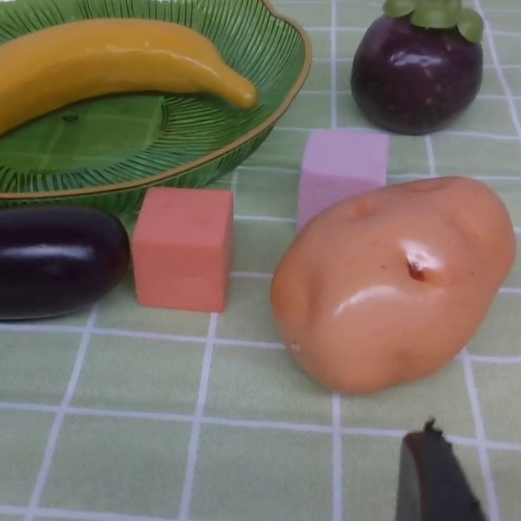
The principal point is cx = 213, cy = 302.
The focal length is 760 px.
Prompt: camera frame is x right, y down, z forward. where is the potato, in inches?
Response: [2.1, -0.4, 9.0]

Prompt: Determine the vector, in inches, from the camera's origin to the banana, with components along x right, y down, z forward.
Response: [-2.5, -4.5, 14.3]

